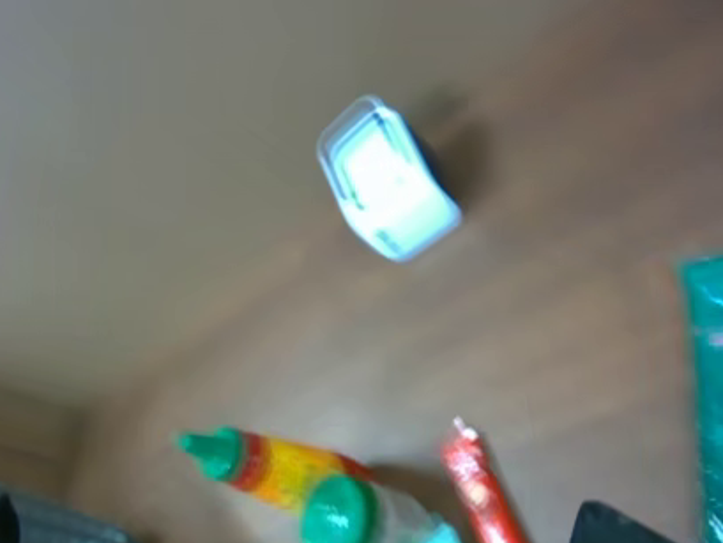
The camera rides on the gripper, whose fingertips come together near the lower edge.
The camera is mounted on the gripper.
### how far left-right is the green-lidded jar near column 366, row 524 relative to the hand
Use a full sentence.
In the left-right direction, the green-lidded jar near column 366, row 524 is displaced from the claw by 4.8 cm to the right.

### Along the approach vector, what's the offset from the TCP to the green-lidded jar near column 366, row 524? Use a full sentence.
Looking down the gripper's axis, the fingertips are behind the green-lidded jar near column 366, row 524 by 22.3 cm.

